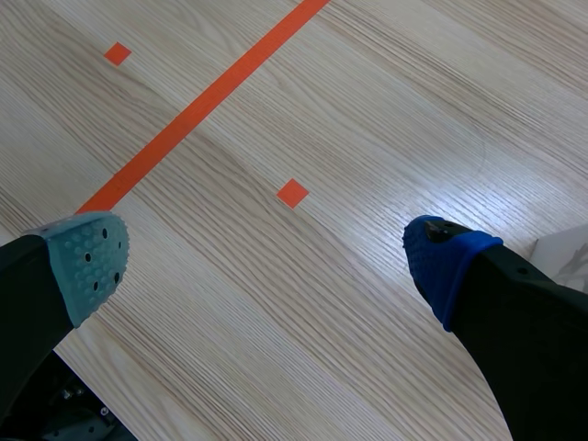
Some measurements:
Looking through the camera, the spot at x=184, y=302 is about 28 centimeters away.
Relative to the camera, the spot at x=111, y=328 sits at a depth of 27 centimeters.
The distance of the spot at x=78, y=124 from the spot at x=182, y=242 is about 15 centimeters.
As far as I can tell, the spot at x=39, y=137 is 31 centimeters from the camera.
Going straight from the spot at x=367, y=313 to the spot at x=184, y=302 covers 14 centimeters.
Taking depth into account, the spot at x=39, y=137 and the spot at x=139, y=321 are 19 centimeters apart.
The distance between the lens and the spot at x=367, y=313 is 28 centimeters.
In camera coordinates, the spot at x=182, y=242 has a depth of 29 centimeters.
